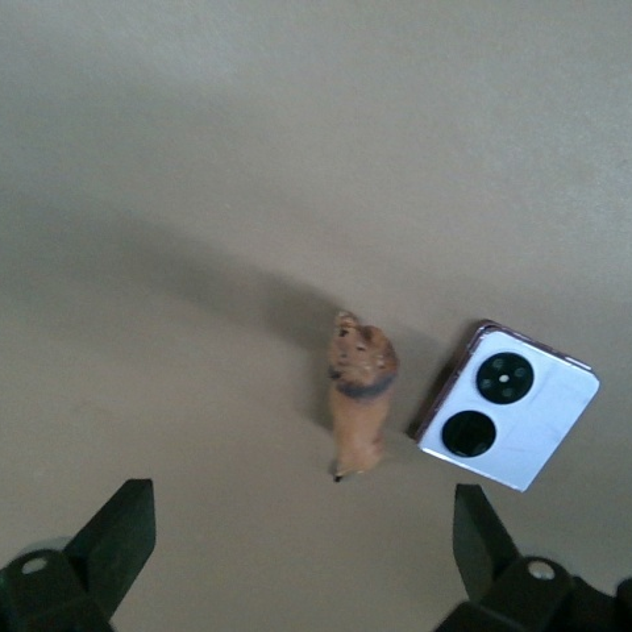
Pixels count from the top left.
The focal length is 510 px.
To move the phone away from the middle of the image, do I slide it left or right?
Right.
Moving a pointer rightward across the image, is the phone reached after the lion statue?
Yes.
